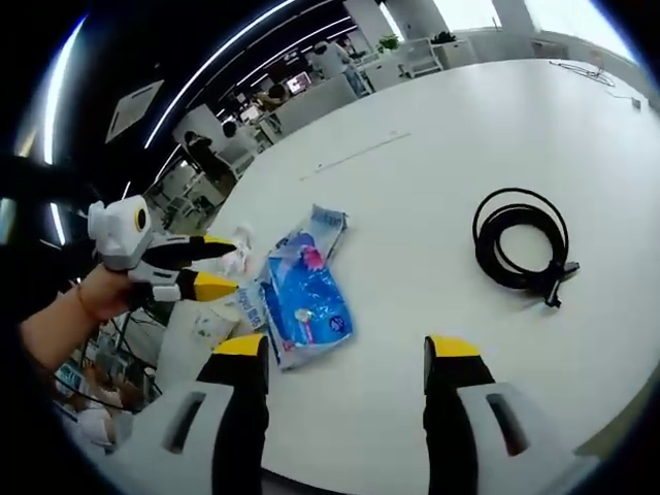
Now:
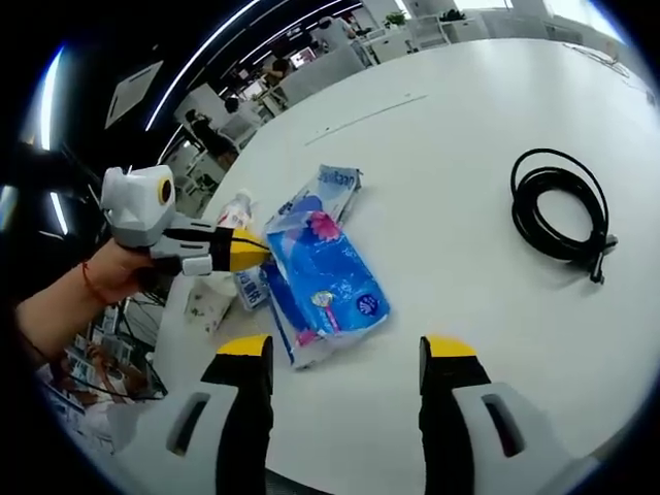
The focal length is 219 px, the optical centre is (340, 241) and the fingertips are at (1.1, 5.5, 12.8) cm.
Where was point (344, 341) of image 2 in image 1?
[317, 351]
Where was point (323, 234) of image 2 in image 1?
[311, 265]
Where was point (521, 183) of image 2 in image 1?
[487, 220]
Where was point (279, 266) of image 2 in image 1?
[274, 285]
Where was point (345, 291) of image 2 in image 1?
[322, 311]
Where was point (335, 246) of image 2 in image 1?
[319, 275]
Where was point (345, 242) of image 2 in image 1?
[327, 273]
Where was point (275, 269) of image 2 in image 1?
[271, 288]
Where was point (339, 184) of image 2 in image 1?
[329, 224]
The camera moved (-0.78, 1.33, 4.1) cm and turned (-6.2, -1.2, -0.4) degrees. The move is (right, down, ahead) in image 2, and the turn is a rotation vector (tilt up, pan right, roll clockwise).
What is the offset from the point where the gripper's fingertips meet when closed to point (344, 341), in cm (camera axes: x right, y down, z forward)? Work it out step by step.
Same point in image 1: (317, 351)
Lens distortion: too large to triangulate
Estimated depth ≈ 16.4 cm
Right of the camera ≈ 0.3 cm
Down from the camera ≈ 8.2 cm
From the fingertips = (right, down, depth) - fingertips = (0.3, 8.2, 16.4) - (1.1, 5.5, 12.8) = (-0.8, 2.7, 3.6) cm
Is that point where the fingertips would close? no
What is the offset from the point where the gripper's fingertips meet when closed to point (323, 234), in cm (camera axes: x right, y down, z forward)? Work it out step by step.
Same point in image 1: (311, 265)
Lens distortion: small
Corrected for the turn = (311, 265) rotated by (6.2, 1.2, 0.4) degrees = (316, 241)
Shift in x = 316 - 323 = -7 px, too small to triangulate
Estimated depth ≈ 21.8 cm
Right of the camera = (x - centre x) · depth / focal length = (323 - 340) · 21.8 / 219 = -1.7 cm
Down from the camera = (y - centre y) · depth / focal length = (234 - 241) · 21.8 / 219 = -0.7 cm
From the fingertips = (right, down, depth) - fingertips = (-1.7, -0.7, 21.8) - (1.1, 5.5, 12.8) = (-2.8, -6.2, 9.0) cm
Is that point where the fingertips would close? no
